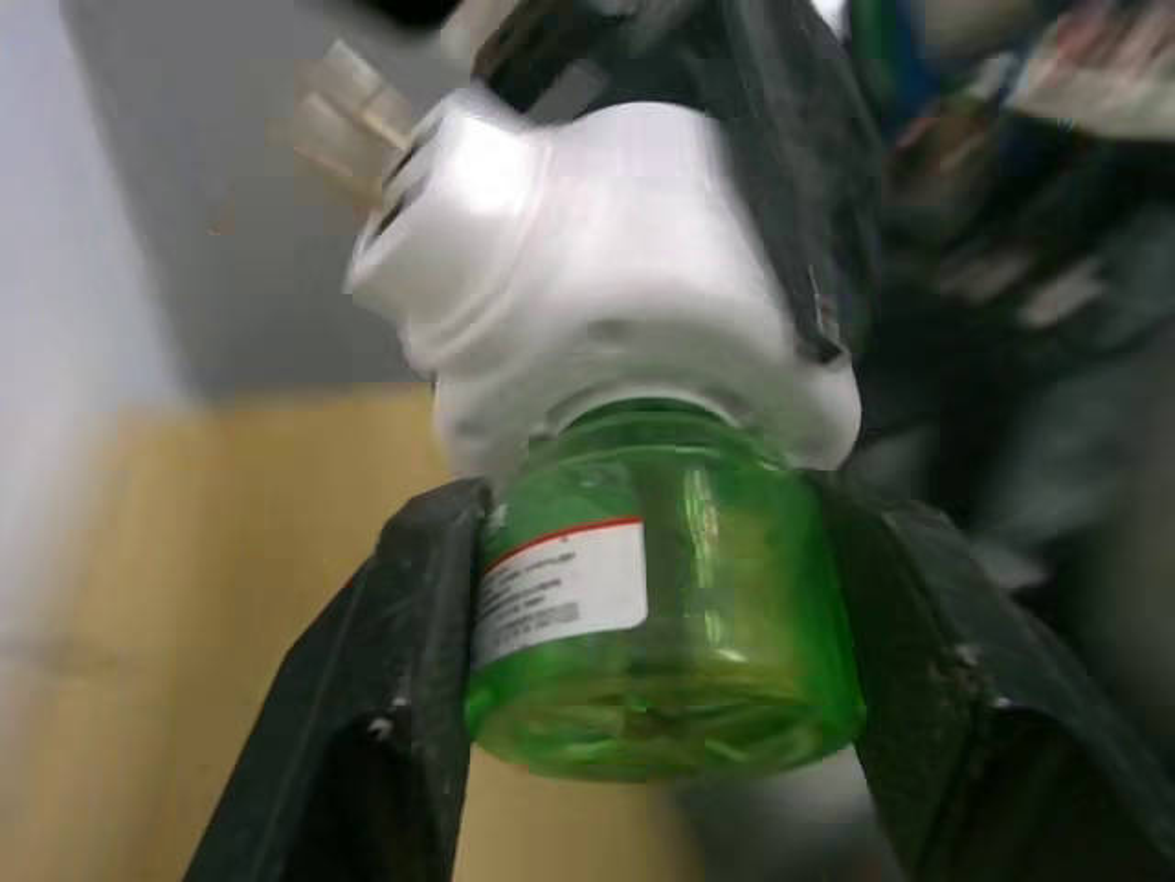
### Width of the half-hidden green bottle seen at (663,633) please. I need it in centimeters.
around 3.8 cm

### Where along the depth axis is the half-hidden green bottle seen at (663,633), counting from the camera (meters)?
around 0.065 m

